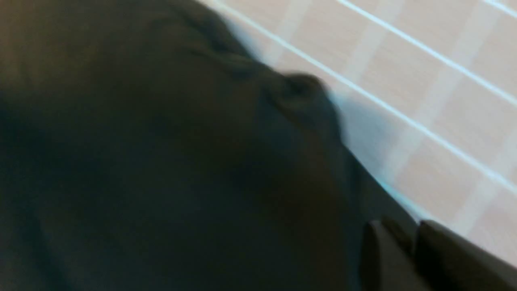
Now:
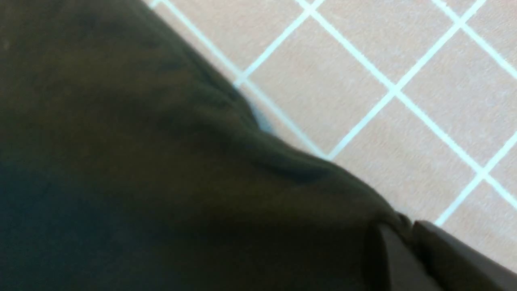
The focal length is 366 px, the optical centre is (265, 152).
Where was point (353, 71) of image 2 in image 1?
out of view
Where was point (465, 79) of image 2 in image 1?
out of view
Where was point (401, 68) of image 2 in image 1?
out of view
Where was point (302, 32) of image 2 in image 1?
out of view
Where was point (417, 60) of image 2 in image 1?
out of view
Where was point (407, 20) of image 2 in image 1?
out of view
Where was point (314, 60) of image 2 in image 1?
out of view
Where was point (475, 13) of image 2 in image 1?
out of view
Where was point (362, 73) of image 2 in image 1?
out of view
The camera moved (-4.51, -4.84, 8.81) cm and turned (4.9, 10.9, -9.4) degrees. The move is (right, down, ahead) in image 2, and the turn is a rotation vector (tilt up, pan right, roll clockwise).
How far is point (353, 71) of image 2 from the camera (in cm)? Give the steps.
Same point in image 1: out of view, so can't triangulate
Estimated depth ≈ 15.3 cm
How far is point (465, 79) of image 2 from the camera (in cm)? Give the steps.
Same point in image 1: out of view, so can't triangulate
Estimated depth ≈ 15.3 cm
